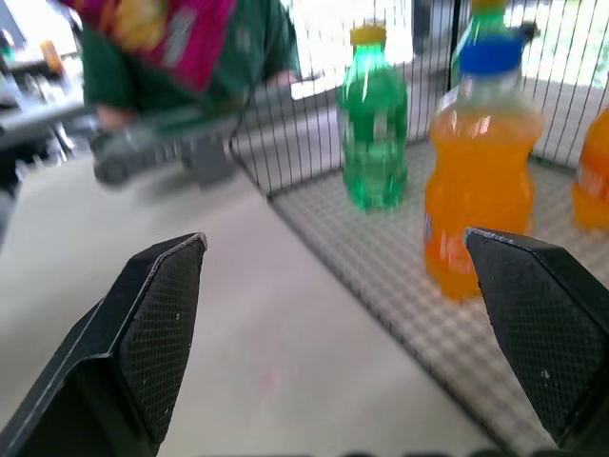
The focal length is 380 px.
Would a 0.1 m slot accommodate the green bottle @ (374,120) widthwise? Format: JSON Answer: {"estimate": true}
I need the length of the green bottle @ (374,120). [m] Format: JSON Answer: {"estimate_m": 0.168}
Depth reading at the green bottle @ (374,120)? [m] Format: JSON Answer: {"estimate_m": 0.338}
